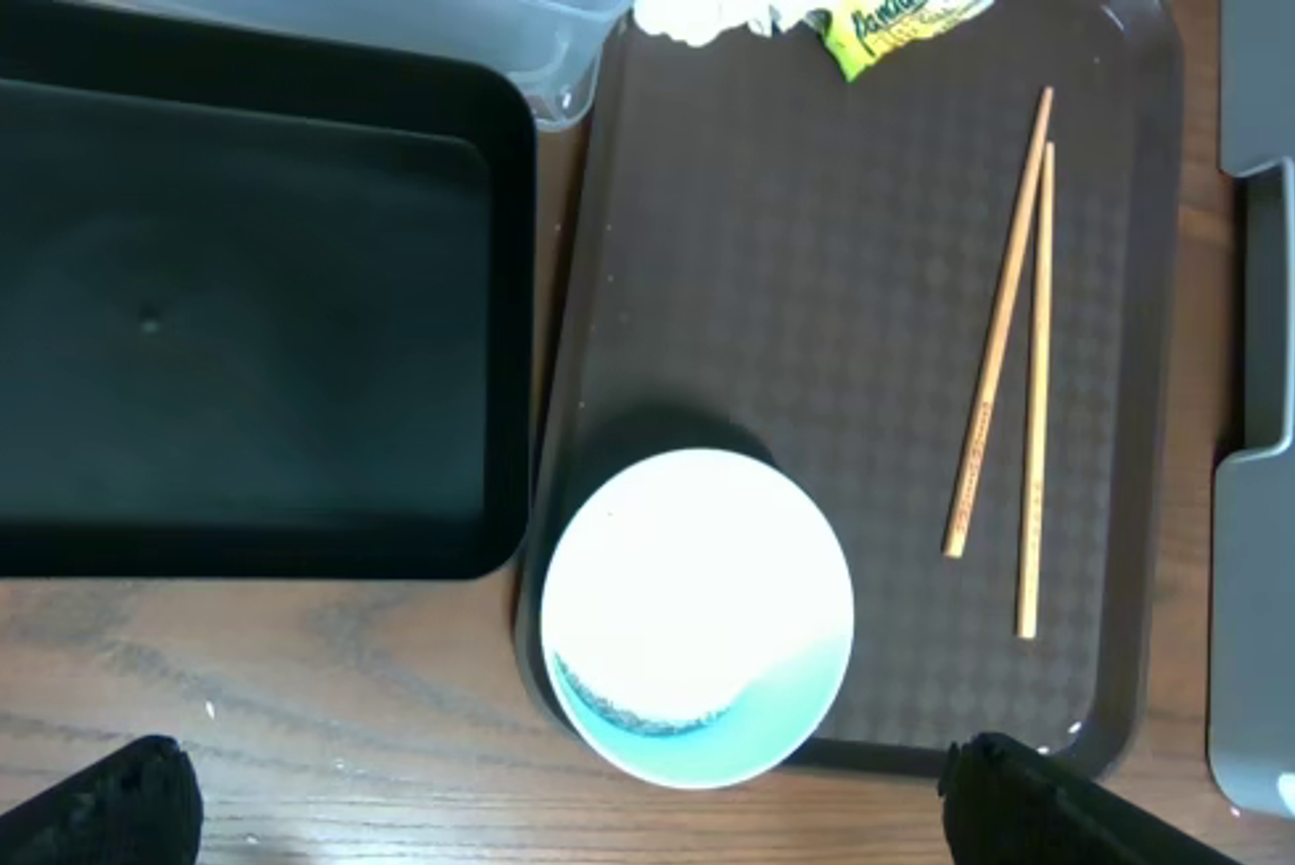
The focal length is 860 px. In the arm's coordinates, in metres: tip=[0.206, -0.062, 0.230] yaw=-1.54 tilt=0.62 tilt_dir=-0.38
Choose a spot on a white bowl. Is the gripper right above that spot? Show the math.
White bowl: pixel (699, 591)
Spot straight below the gripper: (388, 628)
Error right in the image ~ 0.120 m
Error up in the image ~ 0.015 m
Image right, in the arm's axes = (cos(yaw), sin(yaw)) = (cos(-1.54), sin(-1.54)) = (0.031, -1.000)
Image up, in the arm's axes = (-sin(yaw), cos(yaw)) = (1.000, 0.031)
Move = error right * image right + error up * image up = 0.120 * (0.031, -1.000) + 0.015 * (1.000, 0.031) = (0.019, -0.120) m
New position = tip + move = (0.206, -0.062) + (0.019, -0.120) = (0.225, -0.182) m
Distance to move = sqrt(0.019**2 + (-0.120)**2) = 0.121 m
Lined up (within 0.02 m)? 0.121 >= 0.02, so no
